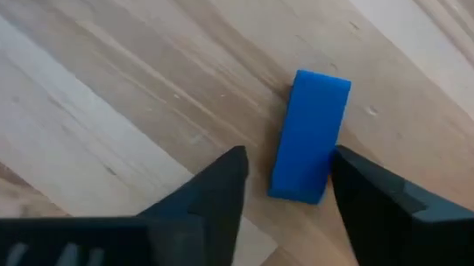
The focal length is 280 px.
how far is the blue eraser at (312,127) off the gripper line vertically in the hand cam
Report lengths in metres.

Up 0.016 metres.

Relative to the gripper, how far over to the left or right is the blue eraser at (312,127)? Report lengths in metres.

Right 0.006 metres.

